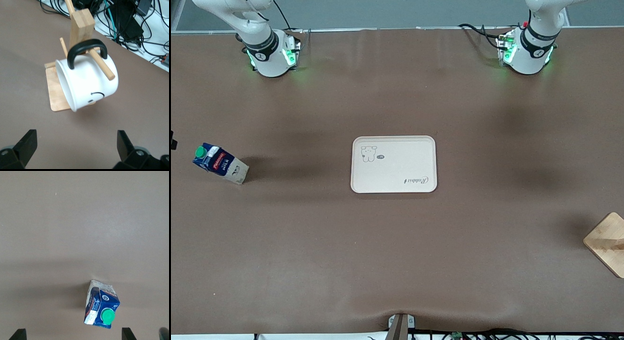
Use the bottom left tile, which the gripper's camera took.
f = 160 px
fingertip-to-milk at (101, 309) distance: 222 millimeters
